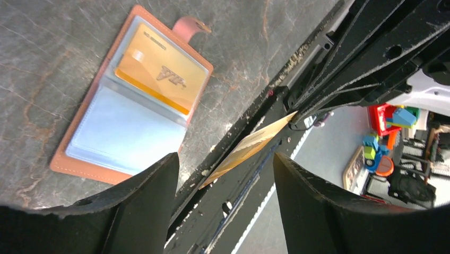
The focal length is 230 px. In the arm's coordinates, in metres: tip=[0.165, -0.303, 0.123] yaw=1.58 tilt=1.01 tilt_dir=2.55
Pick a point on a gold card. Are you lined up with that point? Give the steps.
Gold card: pixel (156, 67)
Going straight down, the gripper lands at: (155, 138)
Offset right in the image ≈ 0.004 m
Offset up in the image ≈ 0.069 m
Image right, in the arm's axes = (cos(yaw), sin(yaw)) = (cos(1.58), sin(1.58)) = (-0.009, 1.000)
Image up, in the arm's axes = (-sin(yaw), cos(yaw)) = (-1.000, -0.009)
Move = offset right * image right + offset up * image up = 0.004 * (-0.009, 1.000) + 0.069 * (-1.000, -0.009) = (-0.069, 0.003) m
Goal = tip + move = (0.165, -0.303) + (-0.069, 0.003) = (0.096, -0.300) m
Length of the move = sqrt((-0.069)^2 + 0.003^2) = 0.069 m
Lined up (within 0.02 m)? 0.069 >= 0.02, so no
